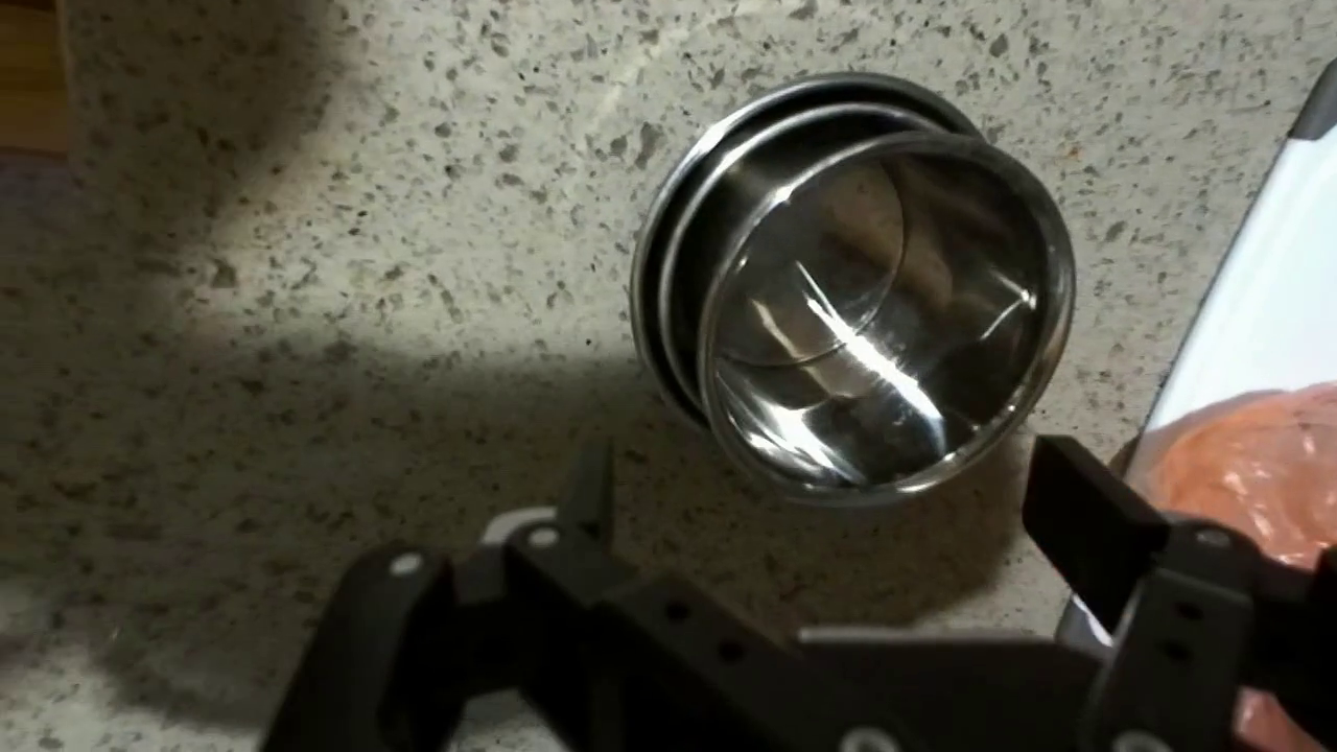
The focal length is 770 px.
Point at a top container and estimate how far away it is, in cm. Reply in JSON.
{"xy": [888, 304], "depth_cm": 26.8}
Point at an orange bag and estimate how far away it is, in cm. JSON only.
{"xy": [1253, 461], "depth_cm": 28.6}
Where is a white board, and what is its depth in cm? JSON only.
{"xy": [1264, 282], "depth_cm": 31.8}
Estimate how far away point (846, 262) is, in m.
0.27
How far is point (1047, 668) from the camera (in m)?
0.09
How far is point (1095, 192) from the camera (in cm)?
28.9
